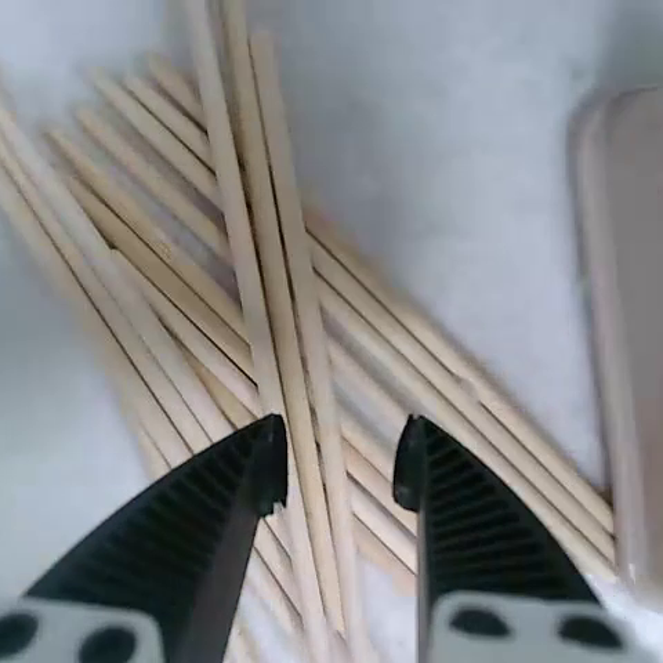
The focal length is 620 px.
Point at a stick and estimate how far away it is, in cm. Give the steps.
Position in the image: (160, 138)
Edges: (93, 71), (219, 197)
Size in the image = √((219 − 93)² + (197 − 71)²) = 178 px
Actual size ≈ 4.1 cm
Depth = focal length × actual size / size in the image = 620 × 4.1 / 178 = 14.3 cm
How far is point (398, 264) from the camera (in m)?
0.165
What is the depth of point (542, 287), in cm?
17.2
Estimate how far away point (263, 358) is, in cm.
15.9
